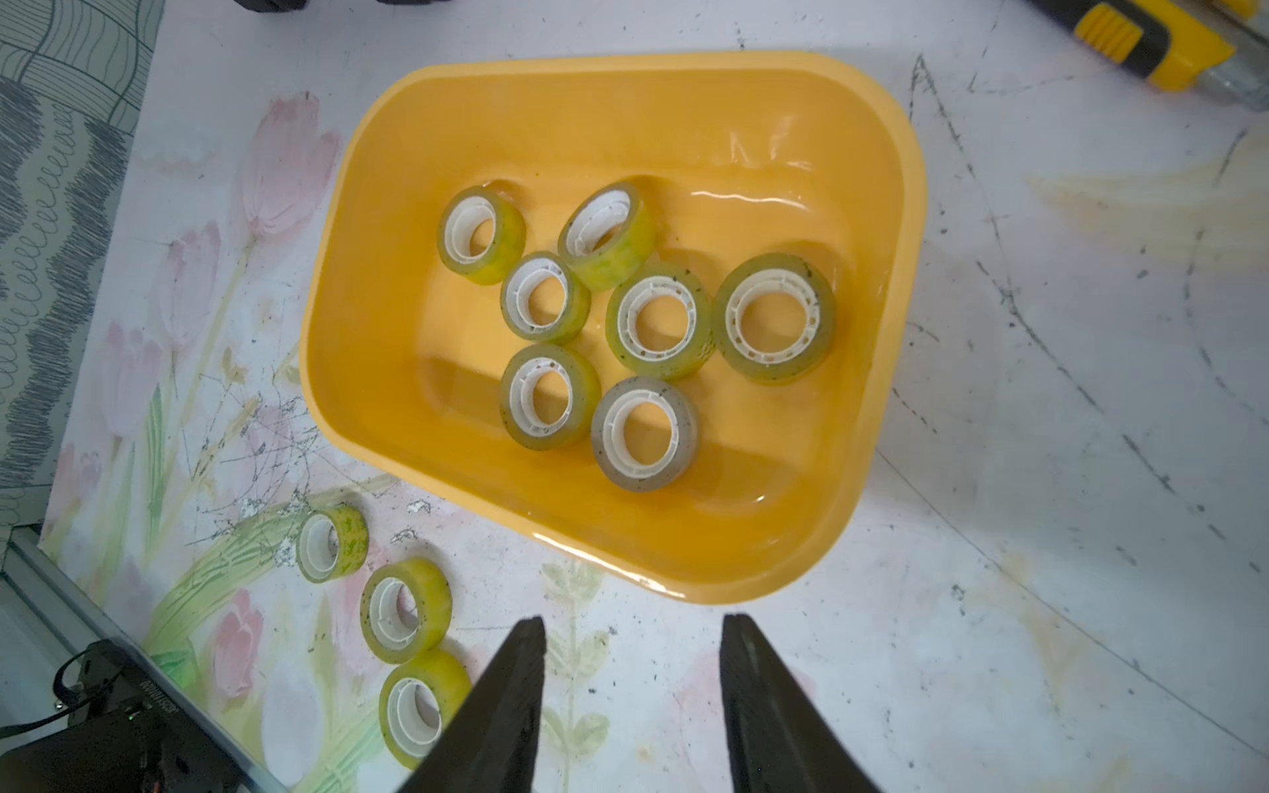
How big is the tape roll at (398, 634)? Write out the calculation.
Real size ≈ 5.3 cm
Opposite edges: (362, 629), (448, 586)
Size in the image = √((448 - 362)² + (629 - 586)²) = 96 px
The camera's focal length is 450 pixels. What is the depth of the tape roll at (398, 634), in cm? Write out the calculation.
Distance = focal length × real size / size in the image = 450 × 5.3 / 96 = 24.8 cm
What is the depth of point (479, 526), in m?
0.247
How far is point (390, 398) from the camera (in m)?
0.248
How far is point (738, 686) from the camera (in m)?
0.084
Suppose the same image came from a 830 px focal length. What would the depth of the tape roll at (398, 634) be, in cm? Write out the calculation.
Distance = focal length × real size / size in the image = 830 × 5.3 / 96 = 45.8 cm
